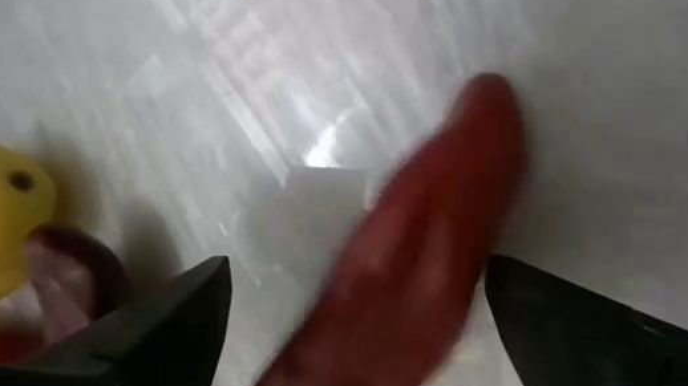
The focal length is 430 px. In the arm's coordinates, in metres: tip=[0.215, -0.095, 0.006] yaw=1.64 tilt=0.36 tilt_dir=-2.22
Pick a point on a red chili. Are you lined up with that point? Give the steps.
Red chili: pixel (407, 291)
Going straight down, the gripper lands at: (358, 278)
Offset right in the image ≈ 0.013 m
Offset up in the image ≈ 0.000 m
Image right, in the arm's axes = (cos(yaw), sin(yaw)) = (cos(1.64), sin(1.64)) = (-0.069, 0.998)
Image up, in the arm's axes = (-sin(yaw), cos(yaw)) = (-0.998, -0.069)
Move = offset right × image right + offset up × image up = 0.013 × (-0.069, 0.998) + 0.000 × (-0.998, -0.069) = (-0.001, 0.013) m
Target = tip + move = (0.215, -0.095) + (-0.001, 0.013) = (0.214, -0.082) m
Length of the move = √((-0.001)² + 0.013²) = 0.013 m
Lined up (within 0.02 m)? 0.013 < 0.02, so yes
